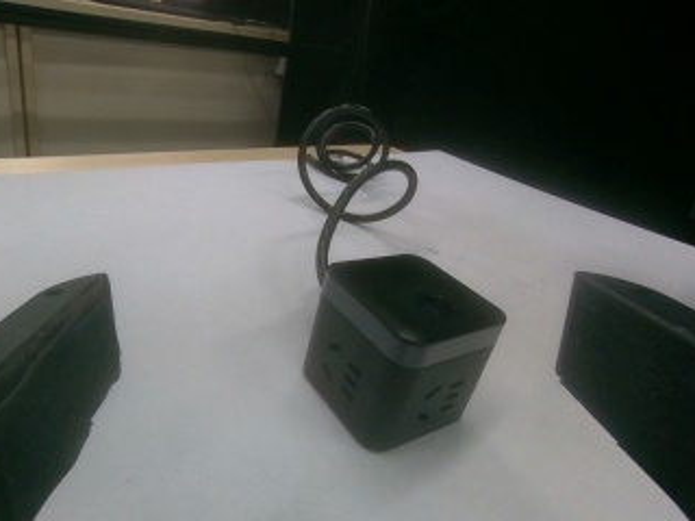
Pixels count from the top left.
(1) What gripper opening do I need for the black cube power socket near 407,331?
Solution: about 71 millimeters
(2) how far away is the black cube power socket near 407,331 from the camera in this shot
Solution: about 168 millimeters
